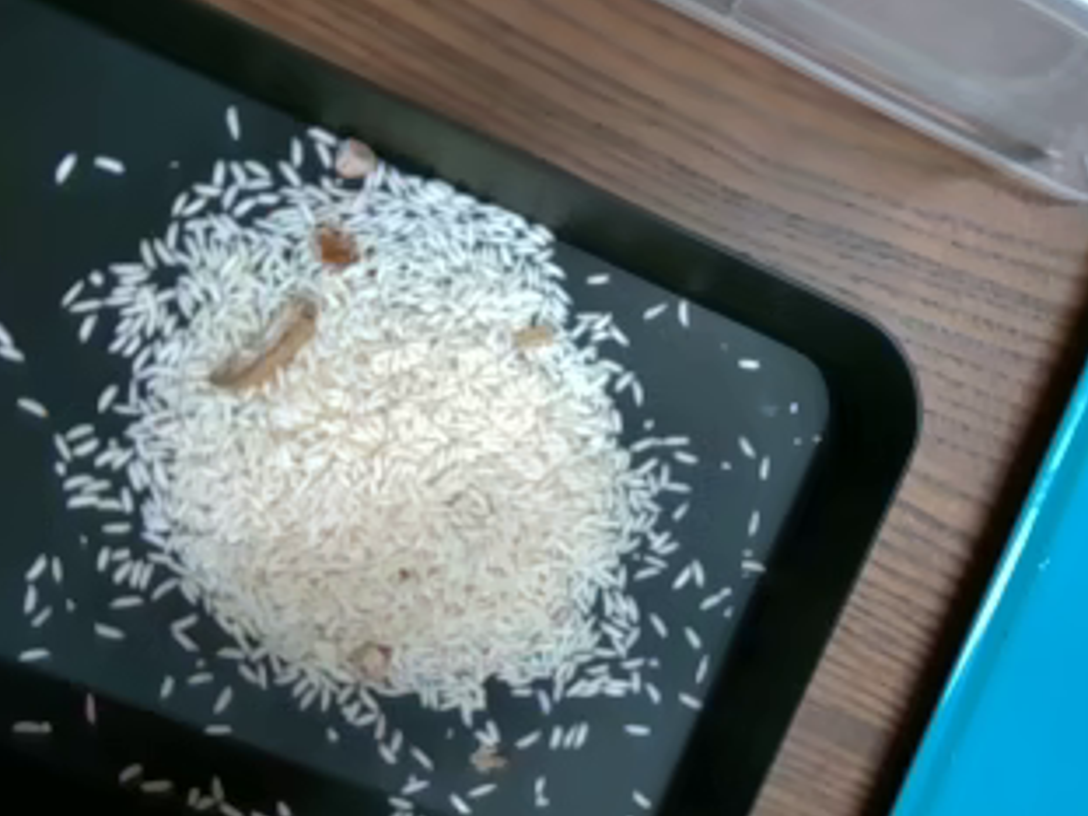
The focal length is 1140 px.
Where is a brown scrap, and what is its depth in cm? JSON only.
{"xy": [250, 365], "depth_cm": 26.9}
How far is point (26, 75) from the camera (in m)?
0.26
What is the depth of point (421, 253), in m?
0.27
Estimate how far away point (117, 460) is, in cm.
26.8
